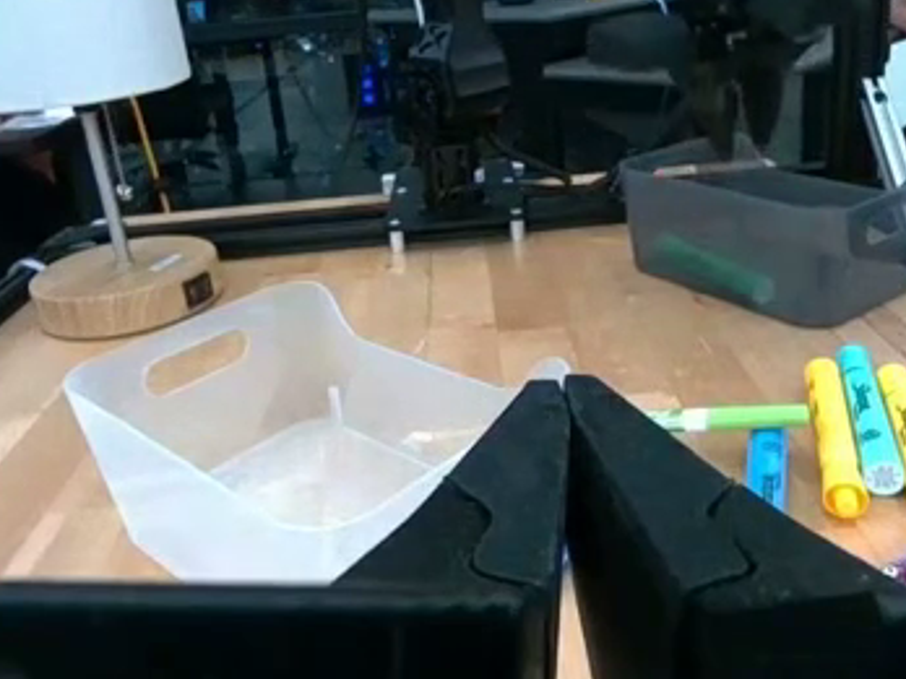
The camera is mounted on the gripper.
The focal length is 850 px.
Q: How much should the hand move up or down, in its own frame, to line up with the teal marker at (878, 443)? Roughly is fine.
A: 0.15 m down
Q: Quick one: lateral offset from the jaws to the teal marker at (878, 443)? Roughly is fine.
A: 0.17 m right
Q: How far ahead, along the approach direction, is the teal marker at (878, 443) from the gripper fingers? Roughly is fine.
A: 0.24 m
Q: Relative to the gripper, how far over to the left or right is the yellow marker at (826, 391)? Roughly is fine.
A: 0.16 m right
Q: How far do the fingertips need to slide left or right to match up with the green marker at (727, 417)? Roughly is fine.
A: 0.11 m right
Q: From this vantage point, how far off is the yellow marker at (826, 391)? Roughly is fine.
A: 0.44 m
